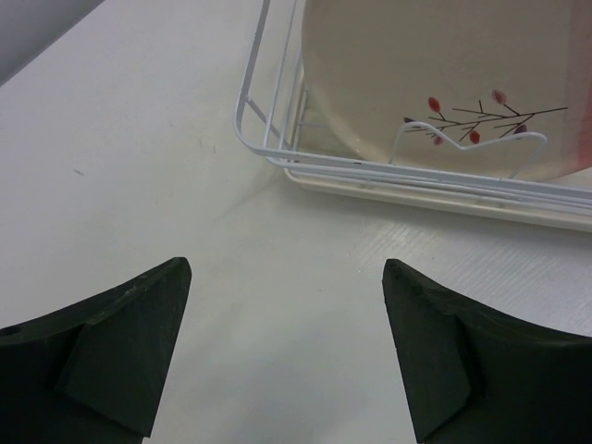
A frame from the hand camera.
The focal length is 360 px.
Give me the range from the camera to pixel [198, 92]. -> Roughly 377 millimeters.
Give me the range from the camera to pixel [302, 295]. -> Roughly 316 millimeters.
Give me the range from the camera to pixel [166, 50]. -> Roughly 394 millimeters.
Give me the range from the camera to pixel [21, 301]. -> Roughly 356 millimeters.
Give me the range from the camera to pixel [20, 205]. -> Roughly 380 millimeters.
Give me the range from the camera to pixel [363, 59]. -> Roughly 216 millimeters.
